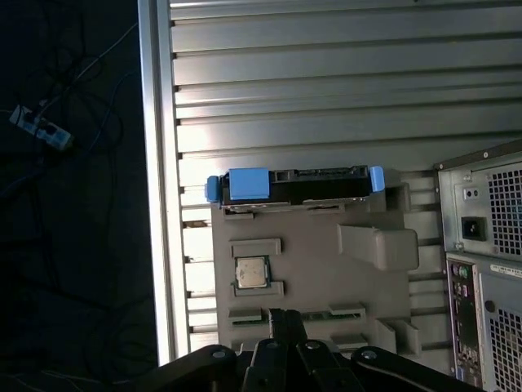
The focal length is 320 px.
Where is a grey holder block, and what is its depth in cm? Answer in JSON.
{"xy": [390, 249], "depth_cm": 22.6}
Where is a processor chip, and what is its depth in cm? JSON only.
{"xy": [250, 269], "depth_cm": 35.5}
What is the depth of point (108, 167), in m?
1.20
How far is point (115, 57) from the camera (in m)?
1.21
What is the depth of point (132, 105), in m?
1.21
